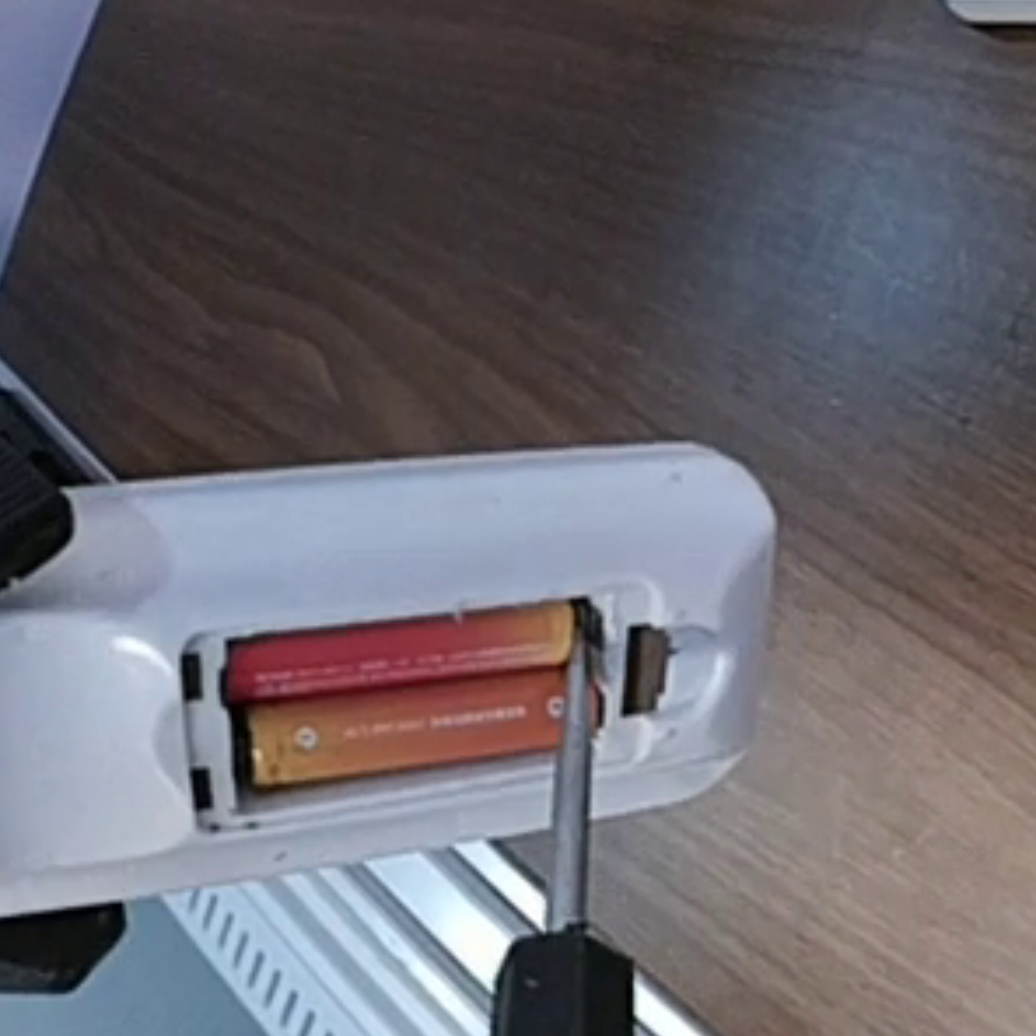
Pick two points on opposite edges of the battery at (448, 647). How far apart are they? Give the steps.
True span ≈ 4.0 cm
Edges: (226, 674), (570, 633)
Span in pixels = √((570 - 226)² + (674 - 633)²) = 346 px
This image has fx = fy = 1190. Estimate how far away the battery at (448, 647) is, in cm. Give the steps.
Depth = focal length × true span / span in pixels = 1190 × 4.0 / 346 = 13.8 cm
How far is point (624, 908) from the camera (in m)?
0.319
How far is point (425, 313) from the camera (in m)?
0.379
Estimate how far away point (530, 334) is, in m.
0.350
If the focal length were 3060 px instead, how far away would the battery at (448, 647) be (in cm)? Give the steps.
Depth = focal length × true span / span in pixels = 3060 × 4.0 / 346 = 35.4 cm
